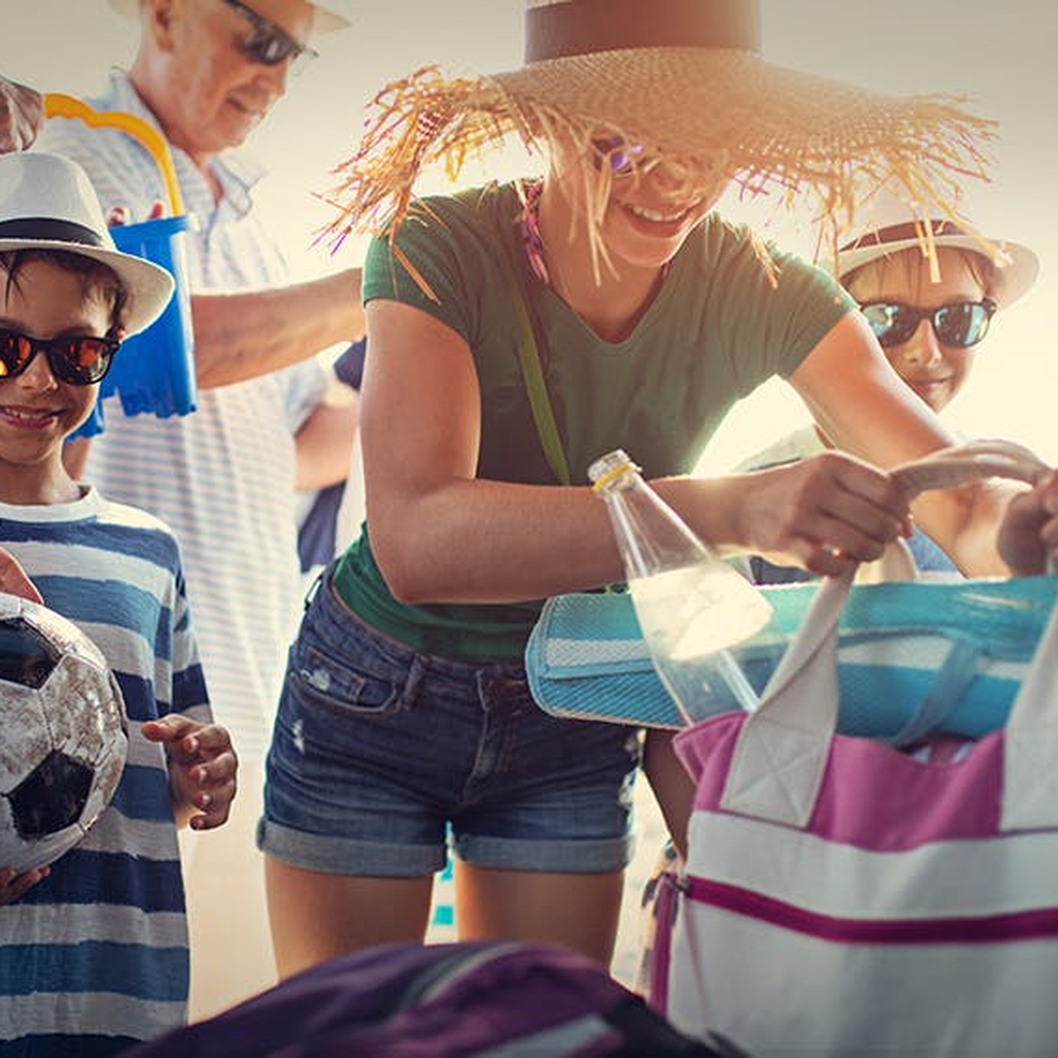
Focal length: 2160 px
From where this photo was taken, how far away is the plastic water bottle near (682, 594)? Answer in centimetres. about 142.6 centimetres
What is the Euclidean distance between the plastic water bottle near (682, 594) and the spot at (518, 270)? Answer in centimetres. about 40.8 centimetres
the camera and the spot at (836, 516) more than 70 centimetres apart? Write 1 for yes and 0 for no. 1
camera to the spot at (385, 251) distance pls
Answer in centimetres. about 169.1 centimetres
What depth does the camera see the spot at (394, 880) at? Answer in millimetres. about 1863 millimetres
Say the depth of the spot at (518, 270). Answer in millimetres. about 1734 millimetres
